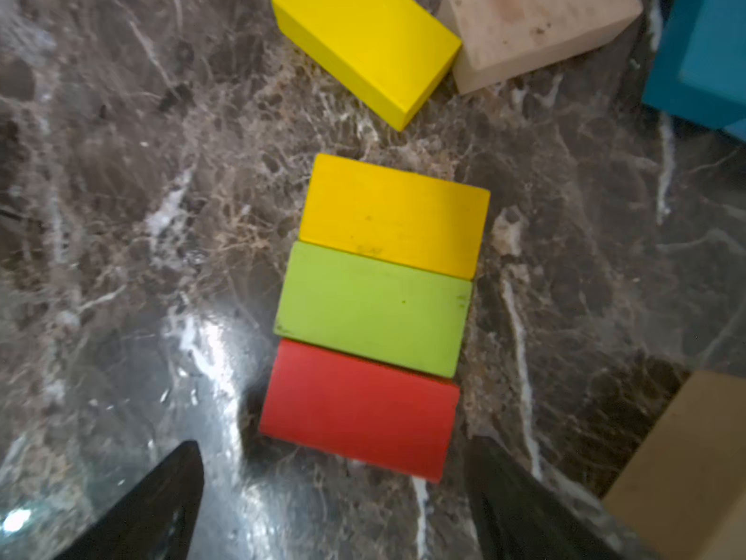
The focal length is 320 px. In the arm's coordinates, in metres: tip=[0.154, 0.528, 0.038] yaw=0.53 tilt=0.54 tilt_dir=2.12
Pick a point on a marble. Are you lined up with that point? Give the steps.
Marble: pixel (106, 133)
Spot straight below the gripper: (338, 443)
Error right in the picture ≈ -0.091 m
Error up in the picture ≈ 0.103 m
Picture right, in the arm's axes = (cos(yaw), sin(yaw)) = (cos(0.53), sin(0.53)) = (0.863, 0.506)
Picture up, in the arm's axes = (-sin(yaw), cos(yaw)) = (-0.506, 0.863)
Move = error right × picture right + error up × picture up = -0.091 × (0.863, 0.506) + 0.103 × (-0.506, 0.863) = (-0.131, 0.043) m
Target = tip + move = (0.154, 0.528) + (-0.131, 0.043) = (0.023, 0.571) m
Length of the move = √((-0.131)² + 0.043²) = 0.138 m
Lined up (within 0.02 m)? 0.138 ≥ 0.02, so no
